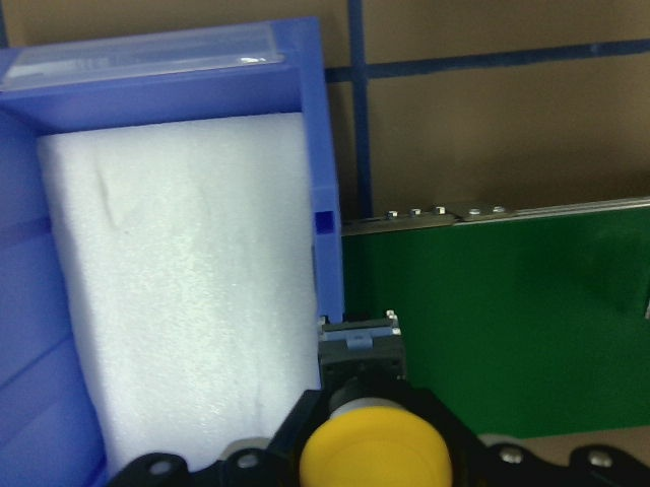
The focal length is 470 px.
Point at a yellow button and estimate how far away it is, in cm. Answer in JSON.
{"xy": [378, 445], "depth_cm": 11.2}
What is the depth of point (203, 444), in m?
0.34
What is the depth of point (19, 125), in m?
0.27
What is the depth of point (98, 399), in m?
0.32
